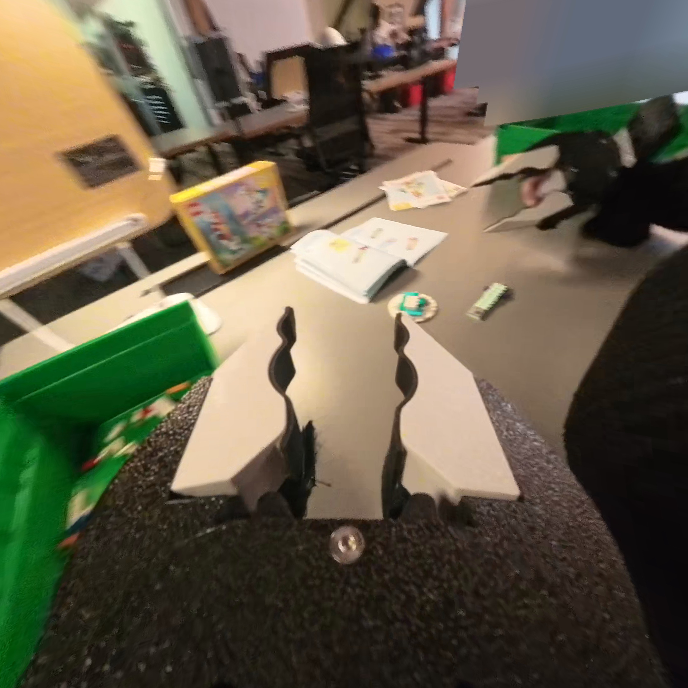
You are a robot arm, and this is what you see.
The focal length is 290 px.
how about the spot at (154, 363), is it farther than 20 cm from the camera yep
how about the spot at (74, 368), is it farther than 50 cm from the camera nope
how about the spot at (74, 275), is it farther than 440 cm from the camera nope
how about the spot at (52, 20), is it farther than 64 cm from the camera nope
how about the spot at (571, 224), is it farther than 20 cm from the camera yep
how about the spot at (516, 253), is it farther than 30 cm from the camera yep
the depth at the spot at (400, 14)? About 479.7 cm.
